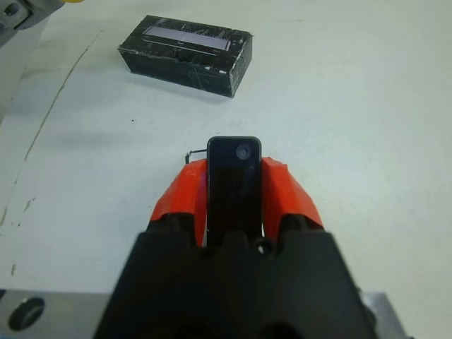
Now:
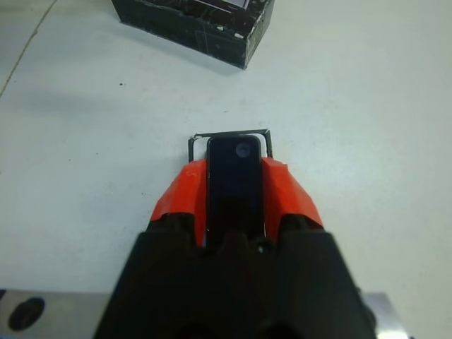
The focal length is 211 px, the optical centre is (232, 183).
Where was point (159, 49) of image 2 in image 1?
[162, 90]
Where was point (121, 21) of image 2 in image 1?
[131, 71]
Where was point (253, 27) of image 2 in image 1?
[234, 64]
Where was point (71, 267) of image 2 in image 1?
[89, 274]
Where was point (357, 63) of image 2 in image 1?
[331, 81]
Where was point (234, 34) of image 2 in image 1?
[219, 71]
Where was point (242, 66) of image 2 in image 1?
[230, 95]
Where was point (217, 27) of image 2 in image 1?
[205, 67]
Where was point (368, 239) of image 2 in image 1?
[358, 234]
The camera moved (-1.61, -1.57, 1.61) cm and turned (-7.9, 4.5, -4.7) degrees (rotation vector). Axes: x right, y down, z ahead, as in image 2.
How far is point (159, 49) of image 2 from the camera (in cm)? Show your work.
Match in image 1: (162, 90)
Lens distortion: small
With the camera's turn undone = (162, 90) rotated by (7.9, -4.5, 4.7) degrees = (147, 42)
Parallax in x = 147 − 159 = -12 px
Pixels from centre = 147 − 232 = -85 px
Depth = (focal length × move right − pixels from centre × move ahead) / parallax = (211 × (-1.61) − (-85) × 1.61) / (-12) = (-339.71 − (-136.85)) / (-12) = -202.86 / (-12) = 16.9 cm
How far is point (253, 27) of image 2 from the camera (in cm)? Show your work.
Match in image 1: (234, 64)
Lens distortion: small
With the camera's turn undone = (234, 64) rotated by (7.9, -4.5, 4.7) degrees = (229, 22)
Parallax in x = 229 − 253 = -24 px
Pixels from centre = 229 − 232 = -3 px
Depth = (focal length × move right − pixels from centre × move ahead) / parallax = (211 × (-1.61) − (-3) × 1.61) / (-24) = (-339.71 − (-4.83)) / (-24) = -334.88 / (-24) = 14.0 cm
